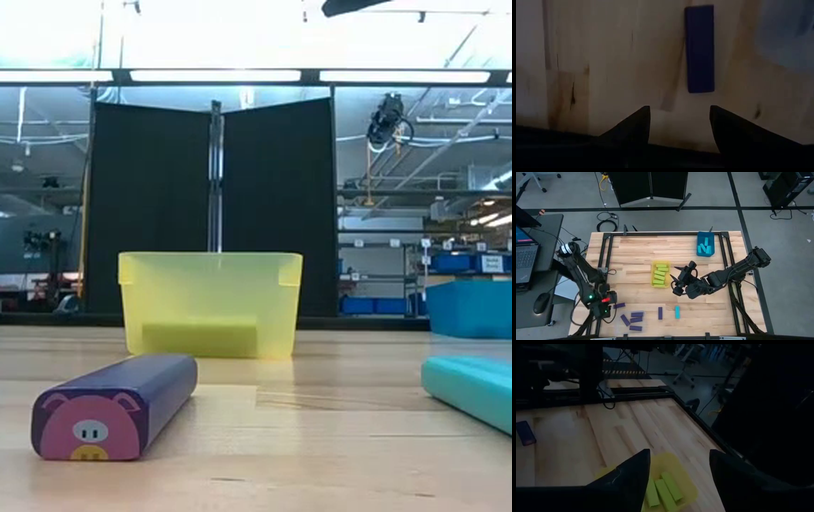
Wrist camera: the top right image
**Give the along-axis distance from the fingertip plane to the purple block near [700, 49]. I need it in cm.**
4.6 cm.

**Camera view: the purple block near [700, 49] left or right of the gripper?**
Right.

